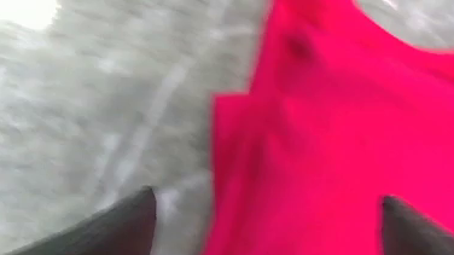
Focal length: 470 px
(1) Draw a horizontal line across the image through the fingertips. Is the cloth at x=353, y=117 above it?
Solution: yes
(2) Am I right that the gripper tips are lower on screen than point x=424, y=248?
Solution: no
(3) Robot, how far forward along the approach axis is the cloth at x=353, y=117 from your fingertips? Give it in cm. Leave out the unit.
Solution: 11.8
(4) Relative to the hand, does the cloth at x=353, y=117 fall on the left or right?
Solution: right
